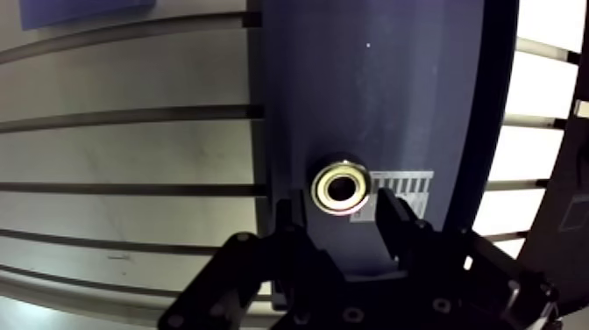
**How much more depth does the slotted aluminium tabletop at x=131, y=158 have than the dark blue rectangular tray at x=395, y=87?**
2.6 cm.

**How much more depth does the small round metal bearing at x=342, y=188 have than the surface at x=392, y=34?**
3.3 cm.

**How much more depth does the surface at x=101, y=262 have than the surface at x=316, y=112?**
6.2 cm.

